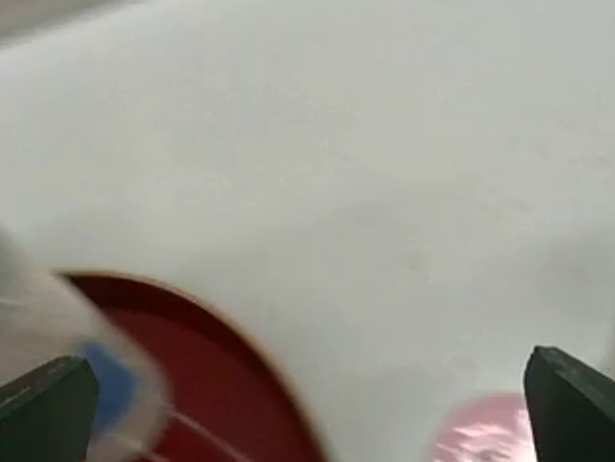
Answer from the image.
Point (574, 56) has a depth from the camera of 40.9 cm.
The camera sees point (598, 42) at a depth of 41.0 cm.
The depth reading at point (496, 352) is 34.0 cm.
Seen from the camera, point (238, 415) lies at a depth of 34.9 cm.
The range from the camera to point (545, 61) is 41.2 cm.
